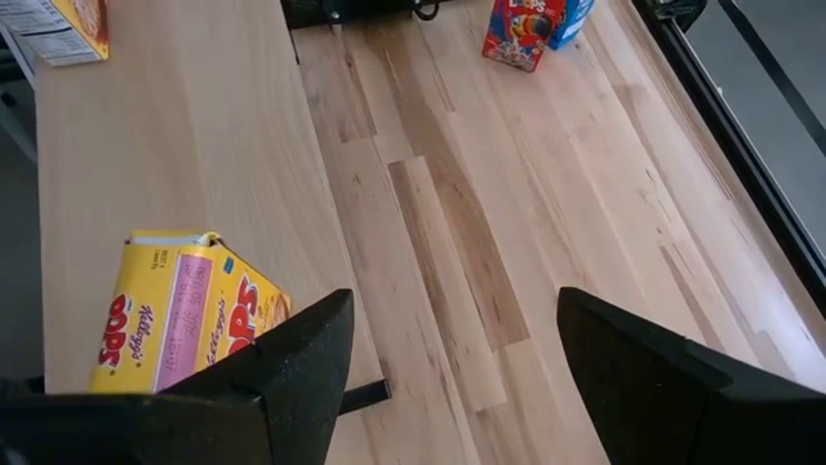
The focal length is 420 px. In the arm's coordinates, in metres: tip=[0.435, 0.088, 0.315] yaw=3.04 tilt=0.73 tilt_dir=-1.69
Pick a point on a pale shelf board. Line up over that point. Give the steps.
Pale shelf board: pixel (156, 169)
Where the gripper would land: (424, 373)
Error right in the picture ≈ -0.202 m
Error up in the picture ≈ 0.131 m
Picture right, in the arm's axes = (cos(yaw), sin(yaw)) = (cos(3.04), sin(3.04)) = (-0.995, 0.101)
Picture up, in the arm's axes = (-sin(yaw), cos(yaw)) = (-0.101, -0.995)
Move = error right · picture right + error up · picture up = -0.202 · (-0.995, 0.101) + 0.131 · (-0.101, -0.995) = (0.188, -0.151) m
New position = tip + move = (0.435, 0.088) + (0.188, -0.151) = (0.623, -0.063) m
Distance to move = √(0.188² + (-0.151)²) = 0.241 m
Lined up before moving (within 0.02 m)? 0.241 ≥ 0.02, so no
